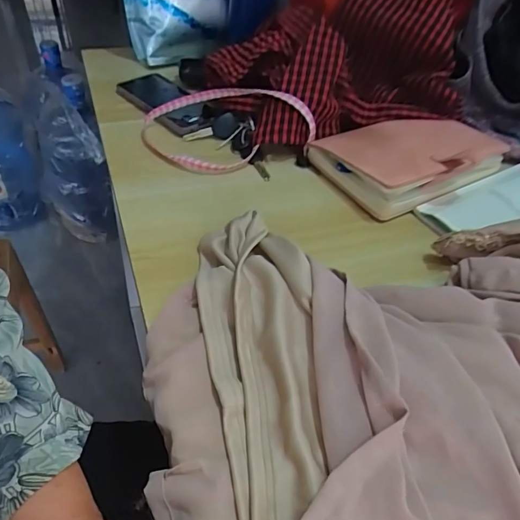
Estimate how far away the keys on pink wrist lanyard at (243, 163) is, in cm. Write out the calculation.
Edge pixels: (142, 143), (311, 112)
Actual size ≈ 22.7 cm
Apparent size = √((311 - 142)² + (143 - 112)²) = 172 px
Focal length ≈ 430 px
Distance from the camera = focal length × actual size / apparent size = 430 × 22.7 / 172 = 56.8 cm
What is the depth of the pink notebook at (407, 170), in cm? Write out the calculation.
Edge pixels: (334, 185), (500, 140)
Actual size ≈ 21.8 cm
Apparent size = √((500 - 334)² + (185 - 140)²) = 172 px
Distance from the camera = focal length × actual size / apparent size = 430 × 21.8 / 172 = 54.5 cm
